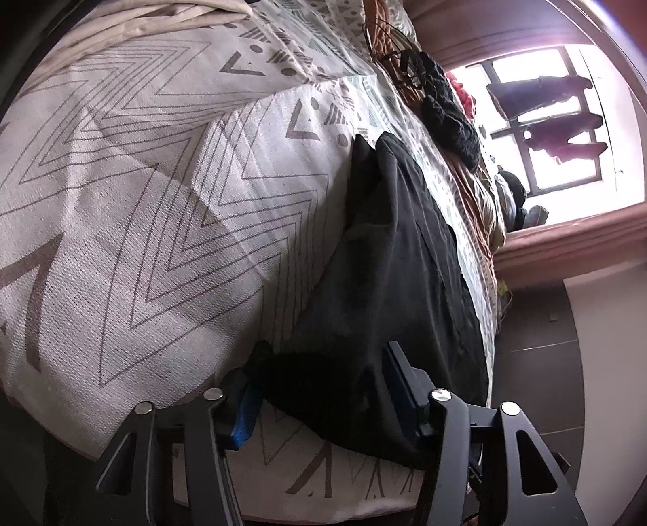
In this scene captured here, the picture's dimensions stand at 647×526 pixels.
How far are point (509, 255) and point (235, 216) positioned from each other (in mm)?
2055

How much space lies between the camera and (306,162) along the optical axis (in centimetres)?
17.4

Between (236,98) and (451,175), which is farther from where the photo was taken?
(451,175)

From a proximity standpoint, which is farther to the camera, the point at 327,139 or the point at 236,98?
the point at 327,139

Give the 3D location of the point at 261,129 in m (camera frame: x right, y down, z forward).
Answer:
(-0.041, -0.100, 0.137)

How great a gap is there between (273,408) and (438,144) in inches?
36.63

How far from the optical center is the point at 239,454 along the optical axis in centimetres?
9.1

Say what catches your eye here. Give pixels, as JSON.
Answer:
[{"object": "bright window", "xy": [535, 116]}]

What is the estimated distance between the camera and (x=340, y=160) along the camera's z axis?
0.696ft

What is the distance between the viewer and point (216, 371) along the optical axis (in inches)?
3.74

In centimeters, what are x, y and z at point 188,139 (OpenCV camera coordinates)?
(-7.0, -7.3, 9.9)

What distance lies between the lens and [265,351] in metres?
0.109

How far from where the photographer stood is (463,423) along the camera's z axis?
0.188 feet

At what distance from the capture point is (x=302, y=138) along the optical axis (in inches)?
6.77

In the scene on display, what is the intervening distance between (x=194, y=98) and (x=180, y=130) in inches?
1.40

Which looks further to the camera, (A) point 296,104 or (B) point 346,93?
(B) point 346,93

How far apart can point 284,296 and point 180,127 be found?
0.114 metres

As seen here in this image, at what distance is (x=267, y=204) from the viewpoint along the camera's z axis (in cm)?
13.8
